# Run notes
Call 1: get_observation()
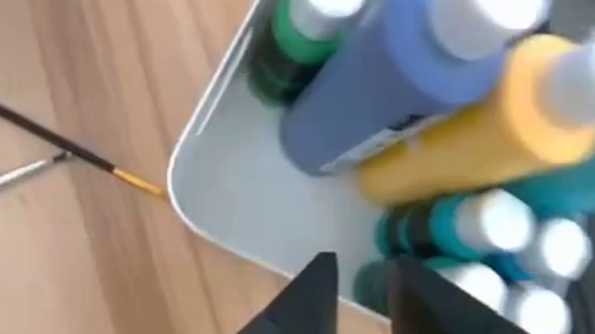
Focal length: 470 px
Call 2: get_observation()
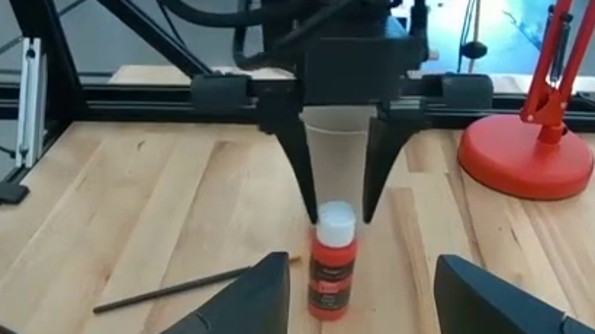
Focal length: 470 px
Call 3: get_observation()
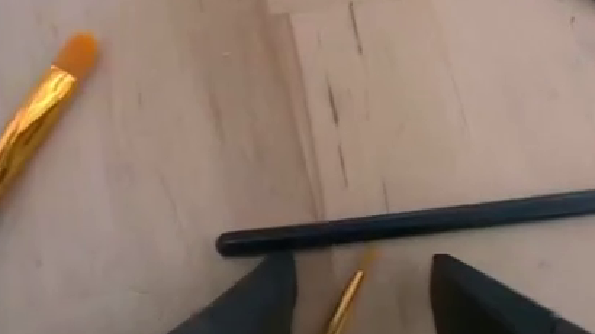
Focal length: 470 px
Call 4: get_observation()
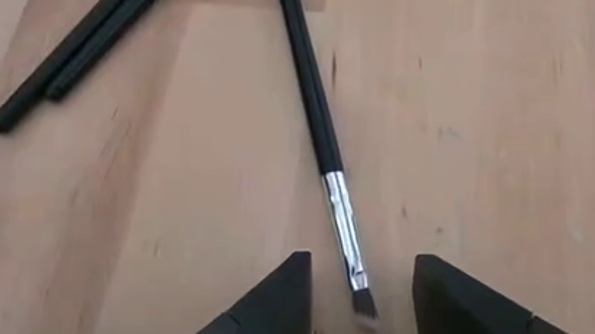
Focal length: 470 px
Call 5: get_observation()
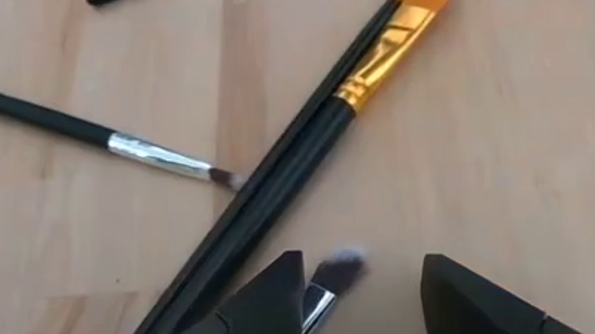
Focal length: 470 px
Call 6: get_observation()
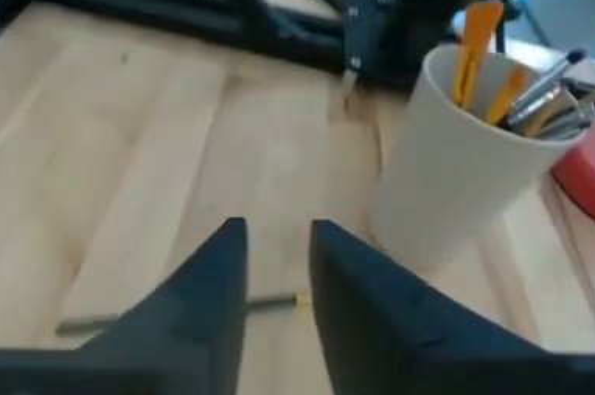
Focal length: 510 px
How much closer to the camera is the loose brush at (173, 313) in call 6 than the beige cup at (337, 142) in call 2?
0.295 m
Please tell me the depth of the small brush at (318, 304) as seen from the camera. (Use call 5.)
0.110 m
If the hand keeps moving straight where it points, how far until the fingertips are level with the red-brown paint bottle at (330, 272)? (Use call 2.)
0.206 m
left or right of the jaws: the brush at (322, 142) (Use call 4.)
Left
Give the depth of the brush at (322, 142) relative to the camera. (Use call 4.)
0.123 m
